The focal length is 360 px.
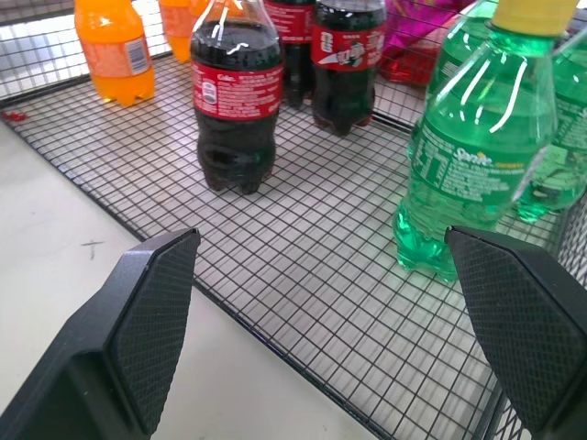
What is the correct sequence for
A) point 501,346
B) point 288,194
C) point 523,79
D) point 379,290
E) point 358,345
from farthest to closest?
1. point 288,194
2. point 379,290
3. point 358,345
4. point 523,79
5. point 501,346

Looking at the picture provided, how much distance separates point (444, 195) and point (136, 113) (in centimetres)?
31.8

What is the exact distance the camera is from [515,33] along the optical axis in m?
0.150

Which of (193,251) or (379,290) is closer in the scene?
(193,251)

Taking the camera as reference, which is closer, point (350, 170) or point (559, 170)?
point (559, 170)

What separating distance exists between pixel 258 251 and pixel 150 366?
0.594ft

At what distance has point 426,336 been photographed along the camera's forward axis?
21.0cm

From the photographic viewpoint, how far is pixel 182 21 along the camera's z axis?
42.5 cm

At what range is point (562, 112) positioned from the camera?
22.7 centimetres

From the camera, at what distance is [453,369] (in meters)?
0.196

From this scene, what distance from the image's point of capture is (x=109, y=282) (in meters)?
0.069

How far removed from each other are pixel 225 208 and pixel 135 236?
0.220 ft

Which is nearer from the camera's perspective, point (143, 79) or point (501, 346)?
point (501, 346)

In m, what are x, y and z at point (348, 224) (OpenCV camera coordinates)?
(0.044, 0.004, 0.272)

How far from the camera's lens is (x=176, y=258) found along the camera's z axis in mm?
85

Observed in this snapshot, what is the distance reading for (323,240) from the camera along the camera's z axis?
259 millimetres

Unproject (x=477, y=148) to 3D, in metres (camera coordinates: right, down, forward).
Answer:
(0.089, -0.034, 0.170)

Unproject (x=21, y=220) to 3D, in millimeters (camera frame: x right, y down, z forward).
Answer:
(-194, 1, 258)

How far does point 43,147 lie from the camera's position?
324mm

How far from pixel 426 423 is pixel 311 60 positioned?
31.3cm

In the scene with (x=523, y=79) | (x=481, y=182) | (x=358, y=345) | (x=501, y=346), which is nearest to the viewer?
(x=501, y=346)

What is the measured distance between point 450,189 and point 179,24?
39.0 centimetres

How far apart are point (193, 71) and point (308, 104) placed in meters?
0.180
